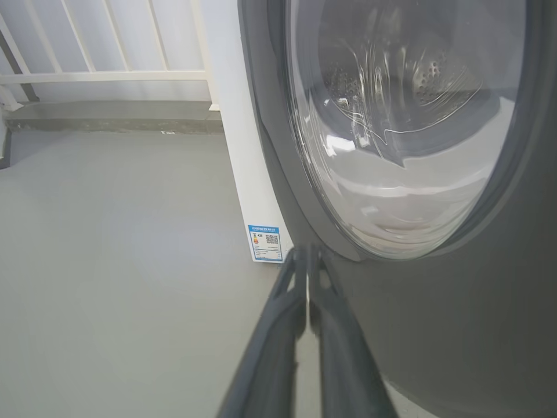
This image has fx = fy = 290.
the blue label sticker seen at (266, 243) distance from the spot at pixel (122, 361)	331 millimetres
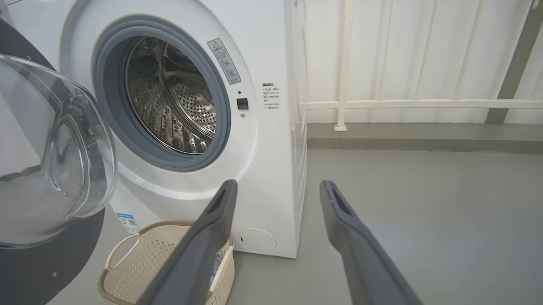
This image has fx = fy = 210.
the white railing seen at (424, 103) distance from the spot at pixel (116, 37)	1254 millimetres
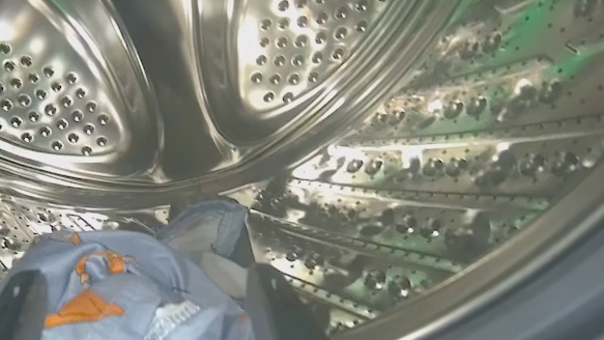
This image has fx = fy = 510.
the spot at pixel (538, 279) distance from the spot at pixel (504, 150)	167 millimetres
